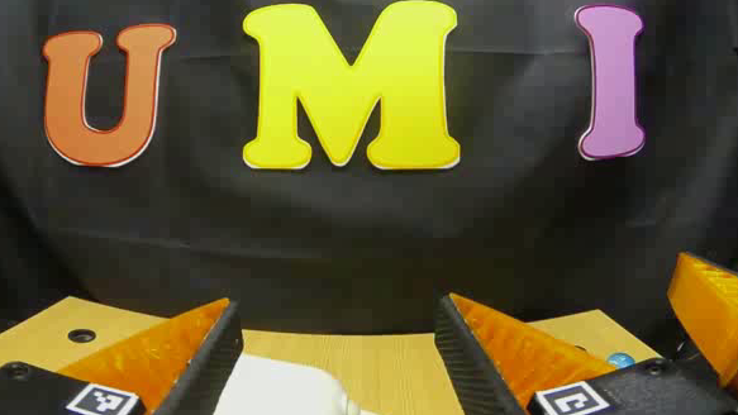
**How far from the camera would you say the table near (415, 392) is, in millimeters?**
514

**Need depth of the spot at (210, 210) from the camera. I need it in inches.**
24.9

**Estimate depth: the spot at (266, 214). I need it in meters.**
0.632

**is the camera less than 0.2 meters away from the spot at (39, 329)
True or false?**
False

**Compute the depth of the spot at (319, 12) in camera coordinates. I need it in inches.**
22.0

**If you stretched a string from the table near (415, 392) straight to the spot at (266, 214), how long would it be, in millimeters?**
382

